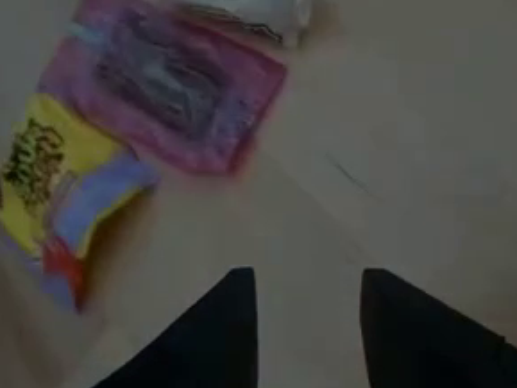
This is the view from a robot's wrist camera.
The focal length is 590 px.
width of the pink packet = 5.2 cm
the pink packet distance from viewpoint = 23.2 cm
